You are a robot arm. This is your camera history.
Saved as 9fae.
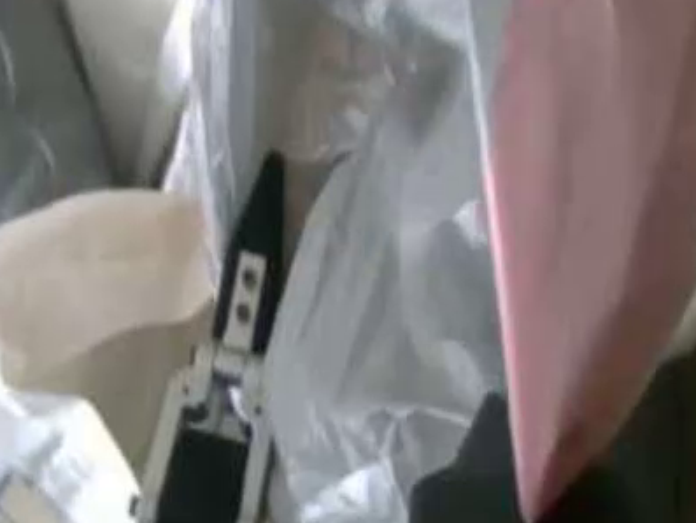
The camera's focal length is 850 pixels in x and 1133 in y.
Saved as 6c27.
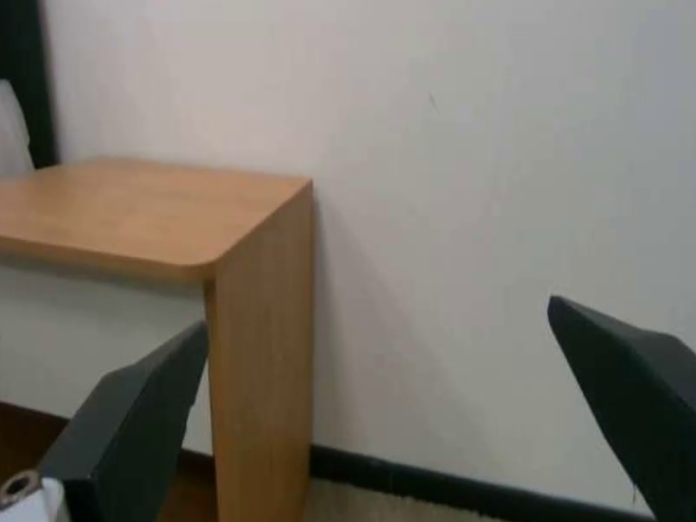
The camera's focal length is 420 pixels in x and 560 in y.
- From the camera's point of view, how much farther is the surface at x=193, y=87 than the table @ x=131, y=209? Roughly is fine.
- The surface at x=193, y=87 sits 8 in further back.
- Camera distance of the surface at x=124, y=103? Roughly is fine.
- I'd estimate 29 in.
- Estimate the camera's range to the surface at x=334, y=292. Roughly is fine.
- 29 in or so.
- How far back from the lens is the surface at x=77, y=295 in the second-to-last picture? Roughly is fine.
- Roughly 18 in.
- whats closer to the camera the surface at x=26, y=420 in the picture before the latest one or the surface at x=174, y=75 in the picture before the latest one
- Looks like the surface at x=26, y=420 in the picture before the latest one.
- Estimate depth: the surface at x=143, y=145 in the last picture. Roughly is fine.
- 29 in or so.
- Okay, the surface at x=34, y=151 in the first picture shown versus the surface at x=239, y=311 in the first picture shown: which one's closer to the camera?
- It looks like the surface at x=239, y=311 in the first picture shown is nearer.
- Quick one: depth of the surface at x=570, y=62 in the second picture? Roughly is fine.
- The camera is 23 in from the surface at x=570, y=62 in the second picture.
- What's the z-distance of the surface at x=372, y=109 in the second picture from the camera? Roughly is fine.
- 25 in.
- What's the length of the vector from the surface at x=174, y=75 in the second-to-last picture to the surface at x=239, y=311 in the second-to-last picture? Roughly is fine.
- roughly 18 in
